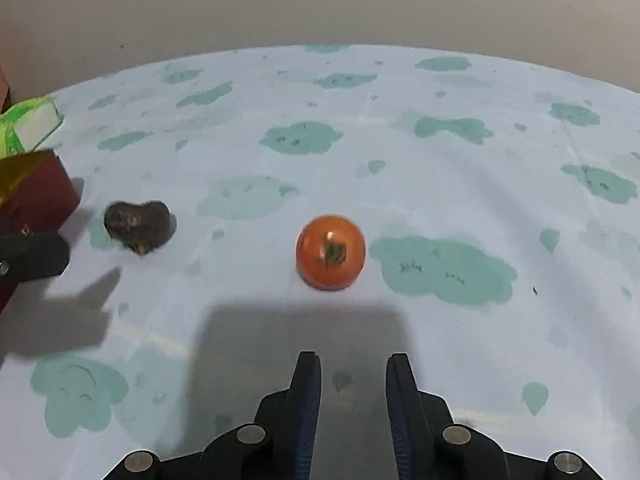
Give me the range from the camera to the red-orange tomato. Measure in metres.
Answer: approx. 0.153 meters
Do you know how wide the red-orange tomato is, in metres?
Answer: approx. 0.029 meters
